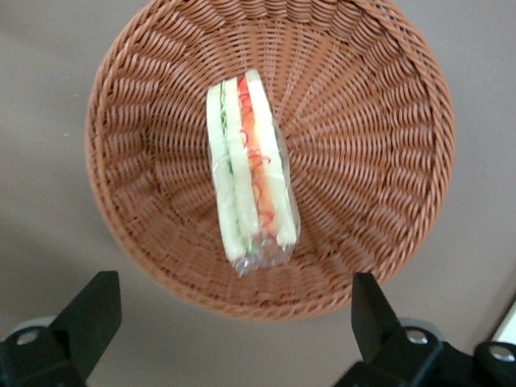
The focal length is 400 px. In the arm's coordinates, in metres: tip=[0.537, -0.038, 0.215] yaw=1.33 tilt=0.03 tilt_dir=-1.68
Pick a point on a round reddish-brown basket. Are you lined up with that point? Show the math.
Round reddish-brown basket: pixel (367, 136)
Spot straight below the gripper: (252, 205)
Error right in the image ≈ 0.098 m
Error up in the image ≈ 0.032 m
Image right, in the arm's axes = (cos(yaw), sin(yaw)) = (cos(1.33), sin(1.33)) = (0.238, 0.971)
Image up, in the arm's axes = (-sin(yaw), cos(yaw)) = (-0.971, 0.238)
Move = error right * image right + error up * image up = 0.098 * (0.238, 0.971) + 0.032 * (-0.971, 0.238) = (-0.008, 0.103) m
Goal = tip + move = (0.537, -0.038) + (-0.008, 0.103) = (0.529, 0.065) m
Distance to move = sqrt((-0.008)^2 + 0.103^2) = 0.103 m
Lined up (within 0.02 m)? 0.103 >= 0.02, so no
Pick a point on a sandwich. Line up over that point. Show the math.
Sandwich: pixel (250, 171)
Spot straight below the gripper: (252, 205)
Error right in the image ≈ -0.002 m
Error up in the image ≈ 0.020 m
Image right, in the arm's axes = (cos(yaw), sin(yaw)) = (cos(1.33), sin(1.33)) = (0.238, 0.971)
Image up, in the arm's axes = (-sin(yaw), cos(yaw)) = (-0.971, 0.238)
Move = error right * image right + error up * image up = -0.002 * (0.238, 0.971) + 0.020 * (-0.971, 0.238) = (-0.020, 0.003) m
Goal = tip + move = (0.537, -0.038) + (-0.020, 0.003) = (0.517, -0.035) m
Distance to move = sqrt((-0.020)^2 + 0.003^2) = 0.02022 m
Lined up before the move (within 0.02 m)? 0.02022 >= 0.02, so no
